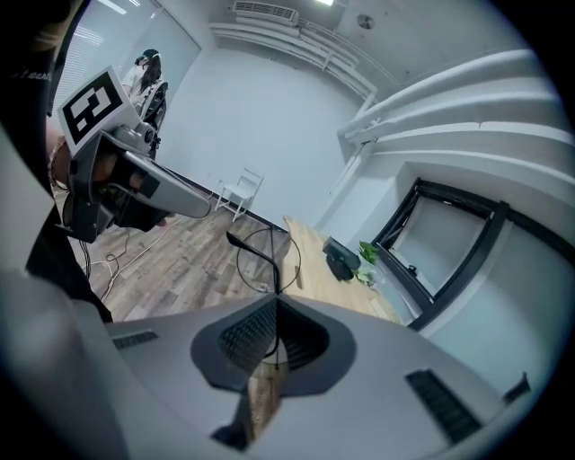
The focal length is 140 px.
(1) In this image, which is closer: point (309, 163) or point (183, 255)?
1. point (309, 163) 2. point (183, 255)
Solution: 2
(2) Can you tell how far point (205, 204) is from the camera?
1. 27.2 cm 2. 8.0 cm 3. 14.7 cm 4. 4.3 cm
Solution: 3
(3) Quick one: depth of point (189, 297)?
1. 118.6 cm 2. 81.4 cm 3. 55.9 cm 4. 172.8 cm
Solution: 2
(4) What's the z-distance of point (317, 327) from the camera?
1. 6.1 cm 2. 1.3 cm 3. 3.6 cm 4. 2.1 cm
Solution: 1
